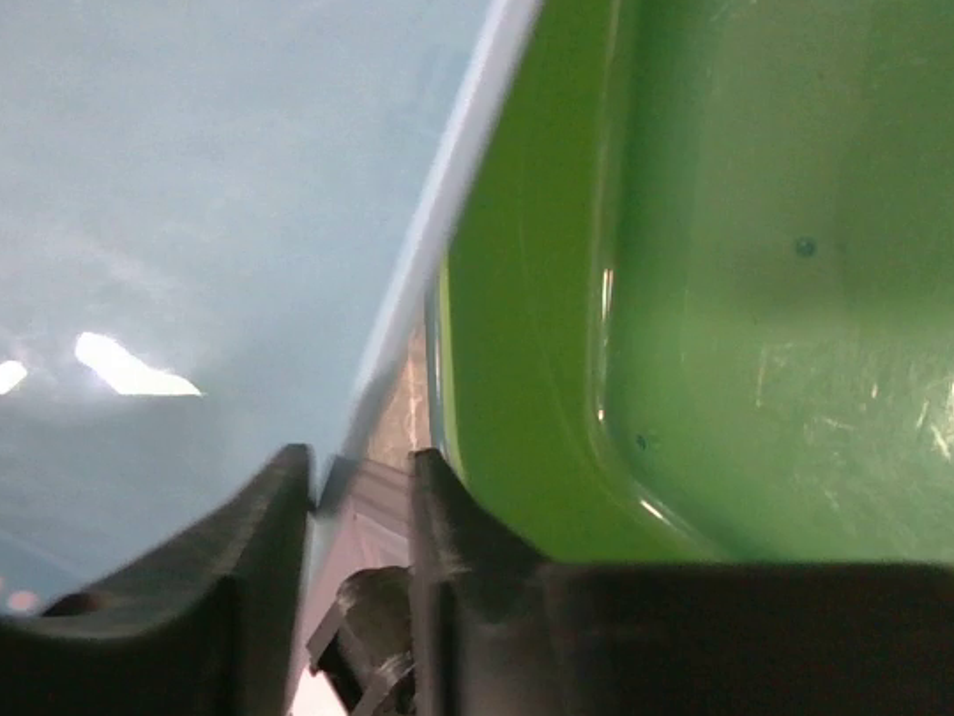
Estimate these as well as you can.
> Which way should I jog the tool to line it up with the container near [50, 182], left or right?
Left
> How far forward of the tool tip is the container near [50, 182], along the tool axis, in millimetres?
86 mm
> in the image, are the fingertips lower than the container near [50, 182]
Yes
